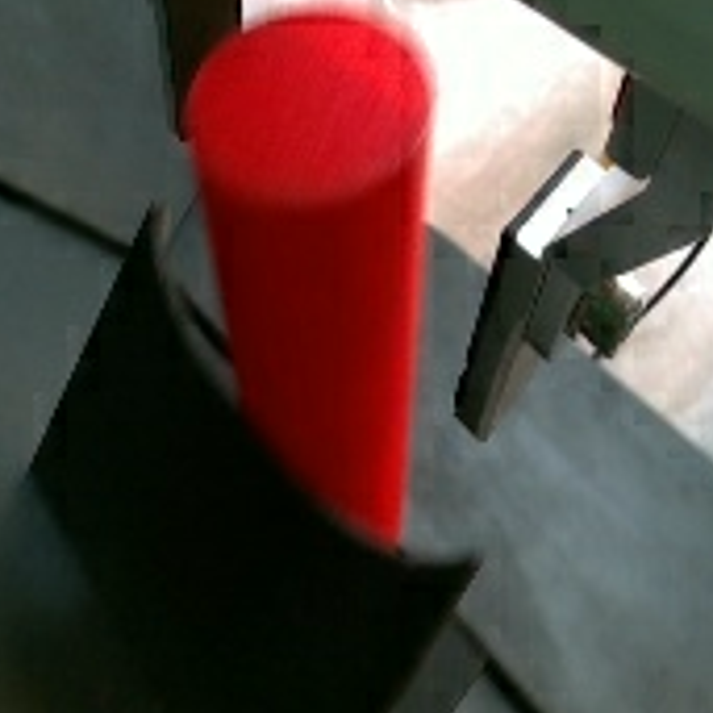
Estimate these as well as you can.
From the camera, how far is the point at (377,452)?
16.3 centimeters
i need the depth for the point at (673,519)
41.3 centimeters
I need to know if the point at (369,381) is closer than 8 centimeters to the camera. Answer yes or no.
no
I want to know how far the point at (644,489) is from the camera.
42.4 centimeters
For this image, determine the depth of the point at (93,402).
18.6 centimeters
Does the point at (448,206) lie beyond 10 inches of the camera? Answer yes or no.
yes
